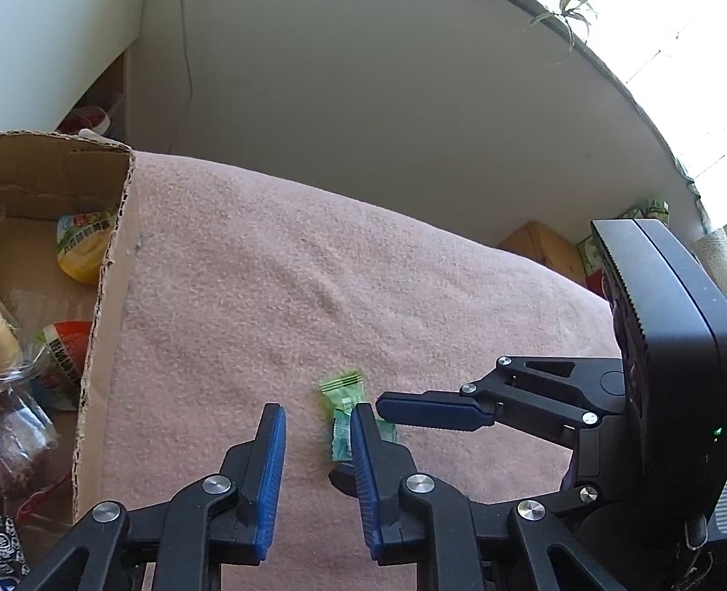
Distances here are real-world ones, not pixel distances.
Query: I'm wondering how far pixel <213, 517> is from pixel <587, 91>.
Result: about 783 millimetres
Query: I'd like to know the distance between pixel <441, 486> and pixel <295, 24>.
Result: about 600 millimetres
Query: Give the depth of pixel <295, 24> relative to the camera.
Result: about 448 millimetres
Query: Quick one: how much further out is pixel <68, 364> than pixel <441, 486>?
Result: about 39 millimetres
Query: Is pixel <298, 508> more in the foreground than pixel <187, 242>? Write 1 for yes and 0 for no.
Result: 1
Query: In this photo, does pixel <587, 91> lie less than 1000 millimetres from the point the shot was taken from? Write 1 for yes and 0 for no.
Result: 1
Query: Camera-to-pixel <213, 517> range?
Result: about 63 millimetres
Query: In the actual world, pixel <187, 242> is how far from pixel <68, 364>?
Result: about 93 millimetres
